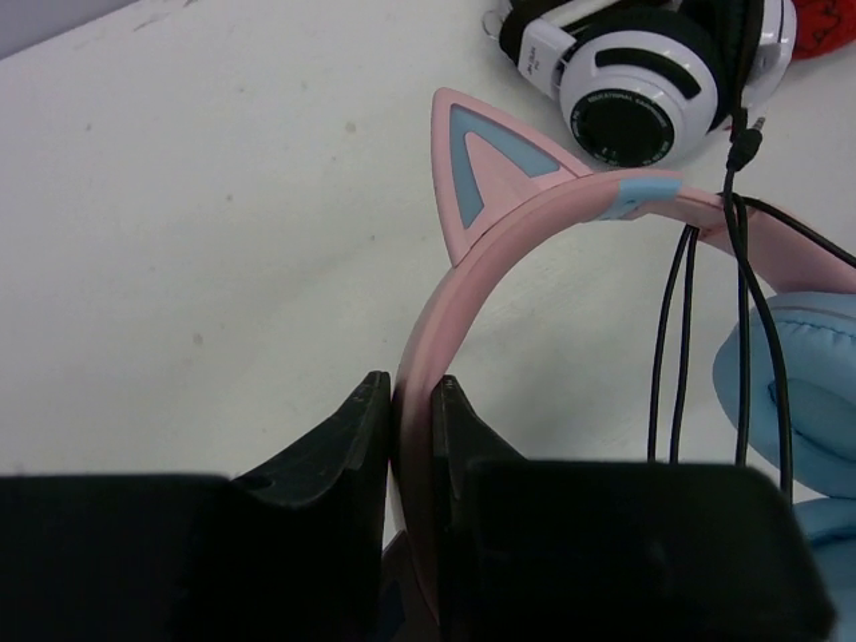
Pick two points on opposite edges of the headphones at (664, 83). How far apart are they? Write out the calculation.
True size: about 15.3 cm
Edges: (531, 83), (779, 83)
Apparent size = 779 - 531 = 248 px
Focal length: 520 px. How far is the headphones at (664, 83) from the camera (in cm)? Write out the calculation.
Depth = focal length * true size / apparent size = 520 * 15.3 / 248 = 32.1 cm
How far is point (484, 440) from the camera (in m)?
0.09
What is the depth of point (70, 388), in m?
0.33
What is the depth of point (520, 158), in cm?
14.8
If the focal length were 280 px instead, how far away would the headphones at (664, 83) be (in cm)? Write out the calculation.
Depth = focal length * true size / apparent size = 280 * 15.3 / 248 = 17.3 cm
